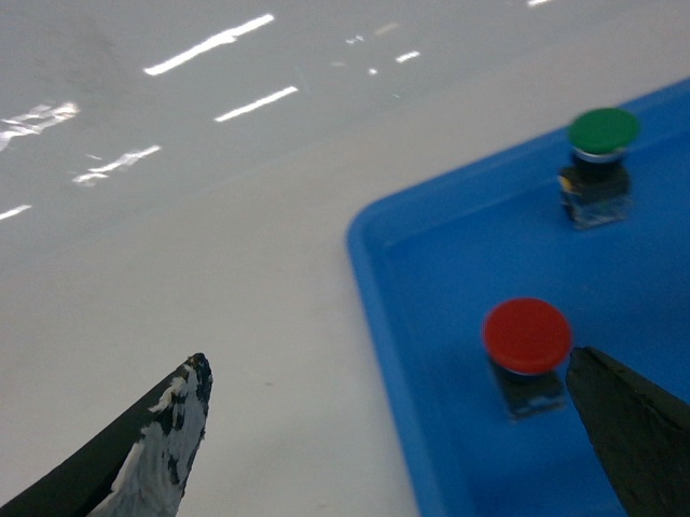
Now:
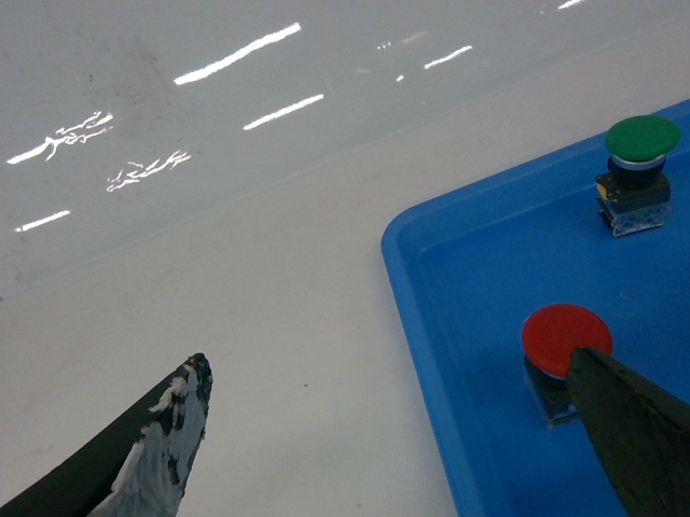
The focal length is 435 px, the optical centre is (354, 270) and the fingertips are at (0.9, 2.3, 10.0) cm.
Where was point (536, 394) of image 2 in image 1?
[499, 389]
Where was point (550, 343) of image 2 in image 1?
[510, 338]
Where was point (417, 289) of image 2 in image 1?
[381, 284]
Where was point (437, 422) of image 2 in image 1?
[400, 421]
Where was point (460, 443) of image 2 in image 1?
[422, 441]
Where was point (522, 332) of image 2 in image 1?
[484, 327]
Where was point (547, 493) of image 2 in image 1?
[509, 489]
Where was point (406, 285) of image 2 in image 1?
[370, 280]
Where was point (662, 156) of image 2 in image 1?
[622, 150]
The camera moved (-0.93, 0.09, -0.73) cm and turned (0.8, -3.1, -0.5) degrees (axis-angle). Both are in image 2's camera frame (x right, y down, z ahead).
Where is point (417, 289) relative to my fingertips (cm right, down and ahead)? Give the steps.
Same point in image 1: (381, 284)
Lens distortion: small
Corrected for the turn = (381, 284) rotated by (-0.8, 3.1, 0.5) degrees = (405, 291)
Disparity in x = 405 − 417 = -12 px
Pixels from centre = 405 − 354 = 51 px
Depth = (focal length × move right − pixels from centre × move ahead) ÷ disparity = (435 × (-0.93) − 51 × (-0.73)) ÷ (-12) = (-404.55 − (-37.23)) ÷ (-12) = -367.32 ÷ (-12) = 30.6 cm
Right of the camera = (x − centre x) × depth ÷ focal length = (417 − 354) × 30.6 ÷ 435 = 4.4 cm
Down from the camera = (y − centre y) × depth ÷ focal length = (289 − 270) × 30.6 ÷ 435 = 1.3 cm
From the fingertips = (right, down, depth) − fingertips = (4.4, 1.3, 30.6) − (0.9, 2.3, 10.0) = (3.5, -1.0, 20.6) cm
Between the fingers? no
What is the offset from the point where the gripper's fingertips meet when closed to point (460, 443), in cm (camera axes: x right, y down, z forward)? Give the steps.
Same point in image 1: (422, 441)
Lens distortion: small
Corrected for the turn = (422, 441) rotated by (-0.8, 3.1, 0.5) degrees = (445, 451)
Disparity in x = 445 − 460 = -15 px
Pixels from centre = 445 − 354 = 91 px
Depth = (focal length × move right − pixels from centre × move ahead) ÷ disparity = (435 × (-0.93) − 91 × (-0.73)) ÷ (-15) = (-404.55 − (-66.43)) ÷ (-15) = -338.12 ÷ (-15) = 22.5 cm
Right of the camera = (x − centre x) × depth ÷ focal length = (460 − 354) × 22.5 ÷ 435 = 5.5 cm
Down from the camera = (y − centre y) × depth ÷ focal length = (443 − 270) × 22.5 ÷ 435 = 8.9 cm
From the fingertips = (right, down, depth) − fingertips = (5.5, 8.9, 22.5) − (0.9, 2.3, 10.0) = (4.6, 6.6, 12.5) cm
Between the fingers? no
